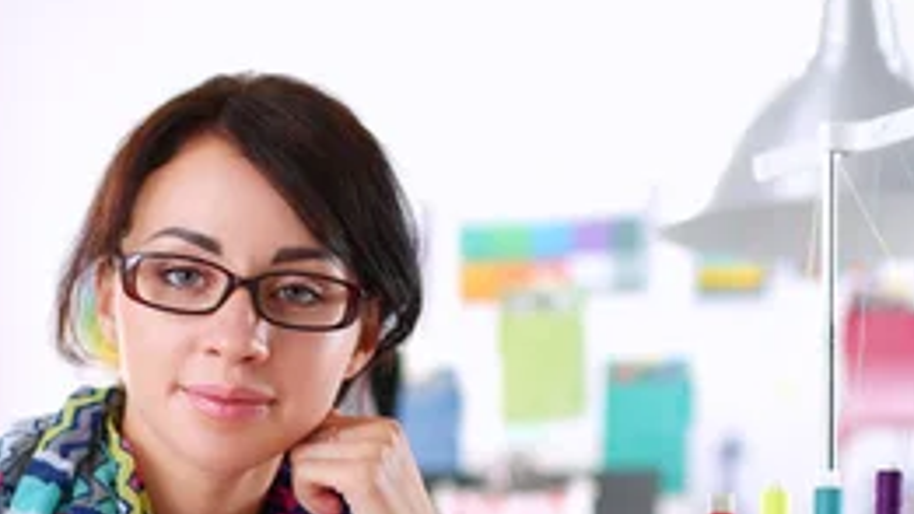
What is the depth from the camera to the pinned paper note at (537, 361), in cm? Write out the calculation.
Edges: (542, 296), (542, 425)
Physical size parallel to the image plane ≈ 22.5 cm
Size in the image = 425 - 296 = 129 px
Focal length ≈ 2630 px
Distance from the camera = focal length × physical size / size in the image = 2630 × 22.5 / 129 = 458.7 cm
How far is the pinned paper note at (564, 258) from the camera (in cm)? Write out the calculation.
Edges: (458, 263), (647, 254)
Physical size parallel to the image plane ≈ 33.2 cm
Size in the image = √((647 - 458)² + (263 - 254)²) = 189 px
Distance from the camera = focal length × physical size / size in the image = 2630 × 33.2 / 189 = 462.0 cm
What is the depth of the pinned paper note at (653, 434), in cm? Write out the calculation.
Edges: (663, 360), (663, 491)
Physical size parallel to the image plane ≈ 22.6 cm
Size in the image = 491 - 360 = 131 px
Distance from the camera = focal length × physical size / size in the image = 2630 × 22.6 / 131 = 453.7 cm
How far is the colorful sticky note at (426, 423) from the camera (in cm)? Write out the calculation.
Edges: (424, 373), (453, 474)
Physical size parallel to the image plane ≈ 18.5 cm
Size in the image = √((453 - 424)² + (474 - 373)²) = 105 px
Distance from the camera = focal length × physical size / size in the image = 2630 × 18.5 / 105 = 463.4 cm
